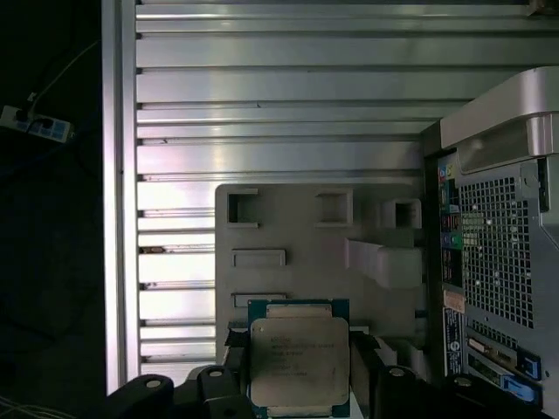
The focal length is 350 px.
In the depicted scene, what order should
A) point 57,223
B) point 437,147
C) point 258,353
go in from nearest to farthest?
point 258,353 → point 437,147 → point 57,223

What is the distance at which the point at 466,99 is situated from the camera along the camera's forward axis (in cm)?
39.0

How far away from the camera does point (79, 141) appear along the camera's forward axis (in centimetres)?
117.9

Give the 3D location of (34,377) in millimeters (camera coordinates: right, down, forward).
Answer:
(-835, 559, 1173)

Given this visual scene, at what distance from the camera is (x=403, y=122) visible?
15.28 inches

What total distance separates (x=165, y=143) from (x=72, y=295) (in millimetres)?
1039

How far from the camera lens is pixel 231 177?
38.2 cm

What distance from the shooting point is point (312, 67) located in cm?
38.7

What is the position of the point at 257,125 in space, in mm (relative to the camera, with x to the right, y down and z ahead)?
(-23, -99, 384)

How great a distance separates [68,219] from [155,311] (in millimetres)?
991

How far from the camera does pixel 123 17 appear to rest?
38.3 cm

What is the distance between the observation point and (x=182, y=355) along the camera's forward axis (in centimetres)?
37.7

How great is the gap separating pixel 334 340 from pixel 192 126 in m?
0.302

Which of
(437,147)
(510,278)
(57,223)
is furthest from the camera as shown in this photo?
(57,223)

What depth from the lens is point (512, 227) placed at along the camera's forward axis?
0.854 ft

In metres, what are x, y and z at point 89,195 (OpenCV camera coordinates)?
(-0.645, -0.064, 1.176)

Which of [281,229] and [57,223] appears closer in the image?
[281,229]

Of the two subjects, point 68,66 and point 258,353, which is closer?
point 258,353

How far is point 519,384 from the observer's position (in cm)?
25.9

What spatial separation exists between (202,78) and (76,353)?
117.7cm

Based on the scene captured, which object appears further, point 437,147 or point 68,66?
point 68,66

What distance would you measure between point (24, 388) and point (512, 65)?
5.185 feet

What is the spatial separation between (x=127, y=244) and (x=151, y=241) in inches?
1.00
